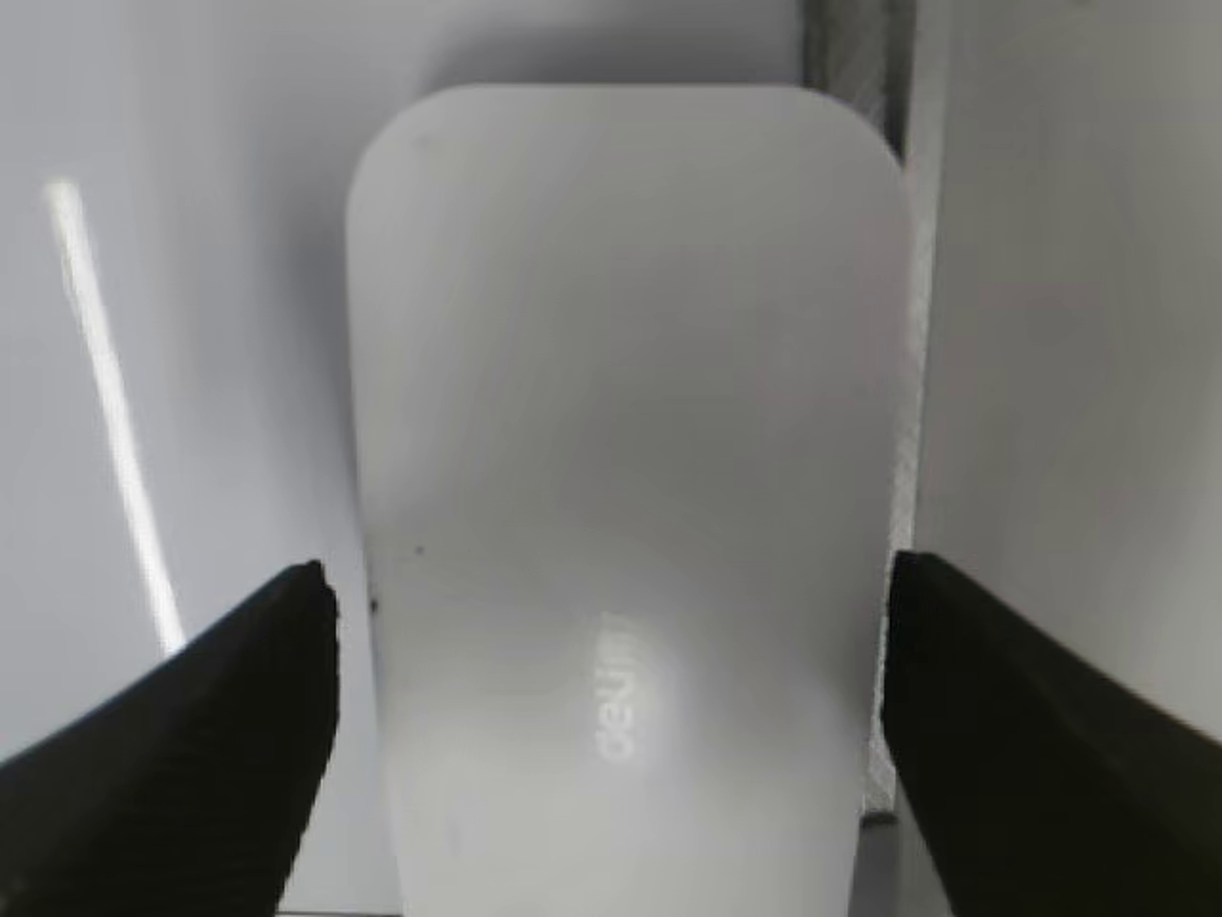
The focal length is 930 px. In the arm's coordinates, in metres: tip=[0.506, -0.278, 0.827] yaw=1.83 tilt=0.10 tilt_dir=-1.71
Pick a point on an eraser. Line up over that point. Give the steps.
Eraser: pixel (623, 497)
Where the gripper would land: (606, 620)
Offset right in the image ≈ 0.003 m
Offset up in the image ≈ 0.018 m
Image right, in the arm's axes = (cos(yaw), sin(yaw)) = (cos(1.83), sin(1.83)) = (-0.256, 0.967)
Image up, in the arm's axes = (-sin(yaw), cos(yaw)) = (-0.967, -0.256)
Move = offset right × image right + offset up × image up = 0.003 × (-0.256, 0.967) + 0.018 × (-0.967, -0.256) = (-0.018, -0.002) m
New position = tip + move = (0.506, -0.278) + (-0.018, -0.002) = (0.488, -0.280) m
Length of the move = √((-0.018)² + (-0.002)²) = 0.018 m
Already lined up (within 0.02 m)? 0.018 < 0.02, so yes
